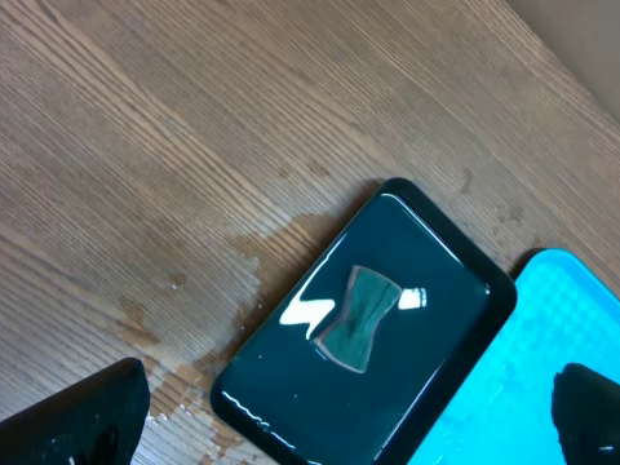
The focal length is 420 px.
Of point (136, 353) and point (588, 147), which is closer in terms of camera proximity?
point (136, 353)

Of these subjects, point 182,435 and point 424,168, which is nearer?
point 182,435

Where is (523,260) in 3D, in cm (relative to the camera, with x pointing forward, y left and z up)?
(46.2, -24.8, -3.2)

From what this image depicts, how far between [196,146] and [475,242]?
0.309 metres

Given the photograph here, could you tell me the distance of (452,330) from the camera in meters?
0.431

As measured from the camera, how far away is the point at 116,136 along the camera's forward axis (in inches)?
15.65

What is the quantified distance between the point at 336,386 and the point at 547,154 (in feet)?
1.203

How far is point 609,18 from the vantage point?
1.392 ft

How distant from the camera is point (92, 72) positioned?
0.399m

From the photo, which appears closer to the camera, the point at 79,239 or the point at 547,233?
the point at 79,239

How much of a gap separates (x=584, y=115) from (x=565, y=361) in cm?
30.6

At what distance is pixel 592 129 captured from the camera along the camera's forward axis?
499 millimetres

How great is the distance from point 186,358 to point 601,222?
500 millimetres

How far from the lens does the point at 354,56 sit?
0.448 meters

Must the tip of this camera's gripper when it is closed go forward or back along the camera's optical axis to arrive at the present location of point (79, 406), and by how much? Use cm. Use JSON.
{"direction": "back", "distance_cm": 1.9}

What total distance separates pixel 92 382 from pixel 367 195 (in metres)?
0.374

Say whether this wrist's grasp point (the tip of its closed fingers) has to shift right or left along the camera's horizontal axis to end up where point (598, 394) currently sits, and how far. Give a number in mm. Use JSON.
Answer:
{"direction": "right", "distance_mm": 46}

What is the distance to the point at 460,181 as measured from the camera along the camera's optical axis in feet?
1.500

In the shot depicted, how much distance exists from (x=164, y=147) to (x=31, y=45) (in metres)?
0.140

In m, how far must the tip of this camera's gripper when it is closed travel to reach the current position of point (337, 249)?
0.324

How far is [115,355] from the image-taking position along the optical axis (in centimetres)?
38.0

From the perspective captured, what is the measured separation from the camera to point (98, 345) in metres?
0.378

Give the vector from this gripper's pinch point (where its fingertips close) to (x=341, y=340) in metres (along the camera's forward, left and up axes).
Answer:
(0.316, -0.023, -0.072)

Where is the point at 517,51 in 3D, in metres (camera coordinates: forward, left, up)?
(0.489, -0.255, 0.223)

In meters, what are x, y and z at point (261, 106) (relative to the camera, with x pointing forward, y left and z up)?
(0.424, 0.047, 0.125)
